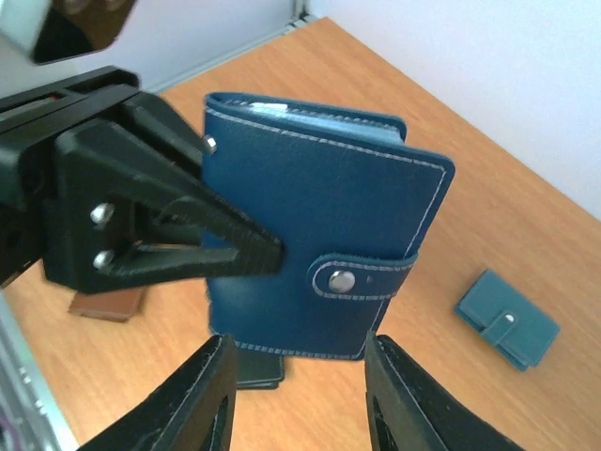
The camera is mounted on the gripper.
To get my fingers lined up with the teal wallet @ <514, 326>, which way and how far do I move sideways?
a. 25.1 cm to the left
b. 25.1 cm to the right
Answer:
b
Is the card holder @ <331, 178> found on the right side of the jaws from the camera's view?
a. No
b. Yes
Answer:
b
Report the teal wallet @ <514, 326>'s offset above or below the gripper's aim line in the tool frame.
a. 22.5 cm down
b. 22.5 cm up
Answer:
a
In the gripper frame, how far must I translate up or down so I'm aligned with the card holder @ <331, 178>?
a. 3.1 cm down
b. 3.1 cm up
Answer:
b
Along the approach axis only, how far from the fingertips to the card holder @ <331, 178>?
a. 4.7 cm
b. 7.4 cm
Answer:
a
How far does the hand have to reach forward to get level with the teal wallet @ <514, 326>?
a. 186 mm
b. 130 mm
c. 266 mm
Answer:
c
